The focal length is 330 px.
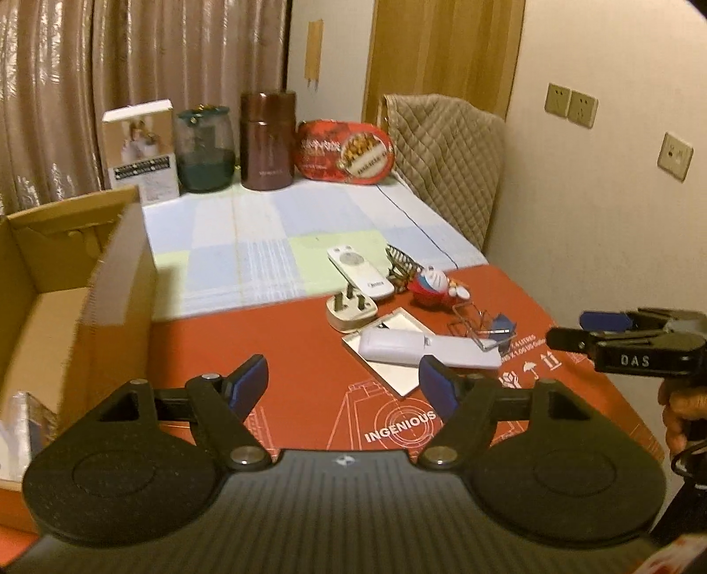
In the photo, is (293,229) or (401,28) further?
(401,28)

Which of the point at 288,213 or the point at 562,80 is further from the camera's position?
the point at 562,80

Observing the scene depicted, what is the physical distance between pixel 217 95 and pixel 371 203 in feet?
3.55

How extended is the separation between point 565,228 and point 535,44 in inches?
22.48

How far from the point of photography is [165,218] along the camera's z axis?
510 millimetres

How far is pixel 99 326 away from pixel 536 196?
1050mm

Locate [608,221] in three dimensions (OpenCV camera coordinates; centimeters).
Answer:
(68.8, -15.1, 64.6)

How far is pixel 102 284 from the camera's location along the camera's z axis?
0.19 metres

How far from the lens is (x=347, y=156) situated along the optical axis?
0.65 metres

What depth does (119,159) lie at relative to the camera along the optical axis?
1.509 feet

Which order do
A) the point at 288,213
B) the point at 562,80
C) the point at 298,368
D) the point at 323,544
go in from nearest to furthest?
the point at 323,544 → the point at 298,368 → the point at 288,213 → the point at 562,80

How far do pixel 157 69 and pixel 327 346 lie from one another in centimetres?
147.5

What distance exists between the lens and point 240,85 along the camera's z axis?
1242mm

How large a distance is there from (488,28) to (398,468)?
1.04 m

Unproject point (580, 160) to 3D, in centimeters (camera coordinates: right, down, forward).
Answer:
(64.1, -32.6, 68.3)

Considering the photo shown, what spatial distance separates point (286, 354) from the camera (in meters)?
0.32

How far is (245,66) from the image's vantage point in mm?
1205

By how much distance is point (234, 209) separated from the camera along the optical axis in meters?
0.55

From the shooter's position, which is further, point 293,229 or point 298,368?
point 293,229

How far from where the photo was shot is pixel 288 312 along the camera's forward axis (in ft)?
1.20

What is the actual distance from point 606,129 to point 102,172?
1.89 metres

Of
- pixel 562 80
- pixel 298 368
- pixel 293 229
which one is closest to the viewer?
pixel 298 368

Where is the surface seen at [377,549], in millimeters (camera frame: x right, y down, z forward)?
(5, 41, 37)
